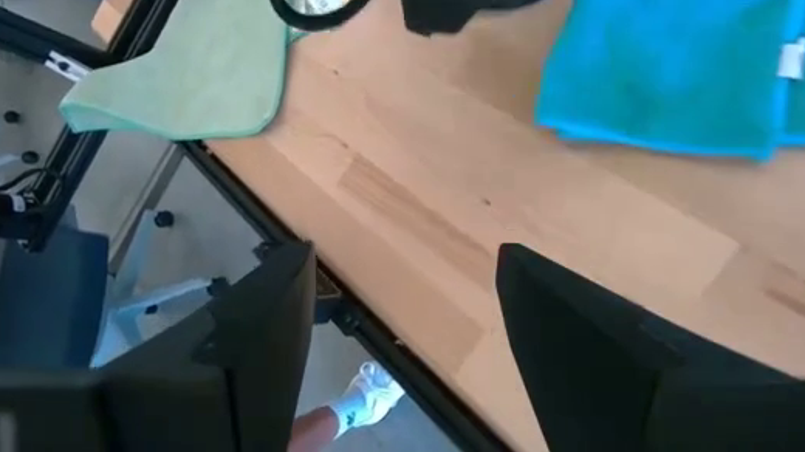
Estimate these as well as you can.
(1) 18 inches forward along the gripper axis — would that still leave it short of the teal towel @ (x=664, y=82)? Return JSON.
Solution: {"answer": false}
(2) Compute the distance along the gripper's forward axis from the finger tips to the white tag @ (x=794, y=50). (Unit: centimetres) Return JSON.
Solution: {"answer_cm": 21}
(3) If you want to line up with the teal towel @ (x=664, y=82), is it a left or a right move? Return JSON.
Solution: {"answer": "right"}
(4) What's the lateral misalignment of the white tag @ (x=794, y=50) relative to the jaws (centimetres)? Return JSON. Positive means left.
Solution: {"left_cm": -24}
